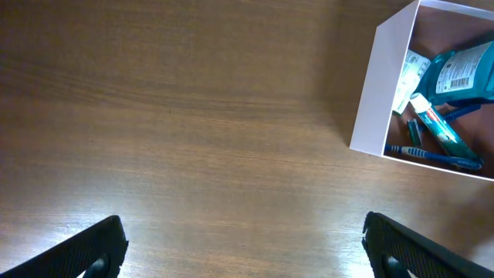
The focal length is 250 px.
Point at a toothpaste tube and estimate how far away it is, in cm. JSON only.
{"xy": [453, 145], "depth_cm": 36.0}
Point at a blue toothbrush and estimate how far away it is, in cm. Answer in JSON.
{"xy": [409, 150], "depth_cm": 38.0}
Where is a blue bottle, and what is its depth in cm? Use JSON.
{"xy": [457, 82], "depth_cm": 30.9}
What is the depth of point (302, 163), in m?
0.392
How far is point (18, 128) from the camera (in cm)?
38.5
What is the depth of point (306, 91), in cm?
38.5
